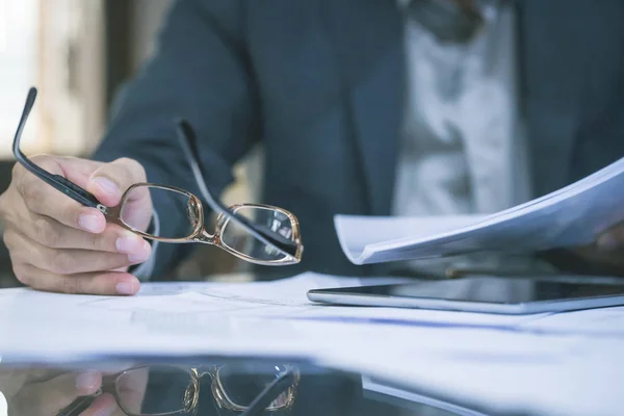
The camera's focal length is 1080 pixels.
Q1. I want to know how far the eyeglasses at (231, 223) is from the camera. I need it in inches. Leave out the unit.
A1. 28.1

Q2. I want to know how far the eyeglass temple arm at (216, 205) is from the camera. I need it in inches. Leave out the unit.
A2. 27.7

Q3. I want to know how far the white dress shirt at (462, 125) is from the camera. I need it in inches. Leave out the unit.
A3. 45.5

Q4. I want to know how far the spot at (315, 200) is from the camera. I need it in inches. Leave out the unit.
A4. 46.2

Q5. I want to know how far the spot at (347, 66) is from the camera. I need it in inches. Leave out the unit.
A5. 45.5

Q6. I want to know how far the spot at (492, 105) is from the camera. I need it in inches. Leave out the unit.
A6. 45.7

